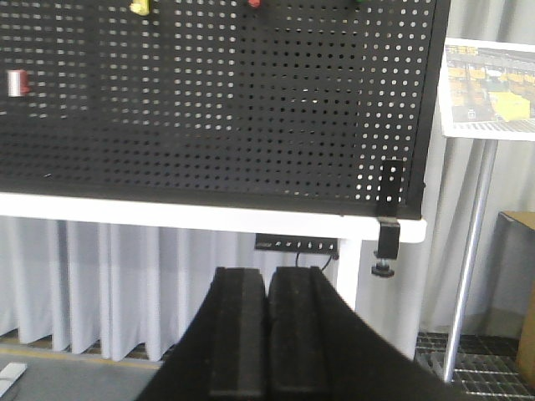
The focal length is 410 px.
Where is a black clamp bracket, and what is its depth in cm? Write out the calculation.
Position in the image: (393, 167)
Edges: (384, 277), (392, 159)
Span in pixels = √((392 − 384)² + (277 − 159)²) = 118 px
Actual span ≈ 18.5 cm
Depth = focal length × actual span / span in pixels = 410 × 18.5 / 118 = 64.3 cm
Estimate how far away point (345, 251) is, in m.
0.893
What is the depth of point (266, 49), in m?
0.609
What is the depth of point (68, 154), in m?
0.662
